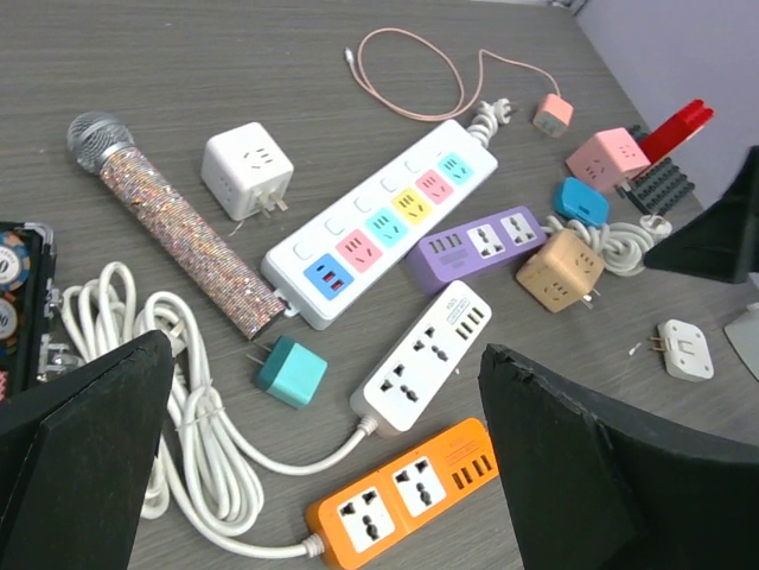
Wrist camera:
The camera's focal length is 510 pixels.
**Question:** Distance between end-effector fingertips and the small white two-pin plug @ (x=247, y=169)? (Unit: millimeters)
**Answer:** 306 millimeters

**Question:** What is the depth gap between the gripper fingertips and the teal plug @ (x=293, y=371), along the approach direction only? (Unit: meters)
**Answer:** 0.122 meters

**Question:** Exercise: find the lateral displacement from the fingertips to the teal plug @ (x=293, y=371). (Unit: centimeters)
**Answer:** 3.0 centimeters left

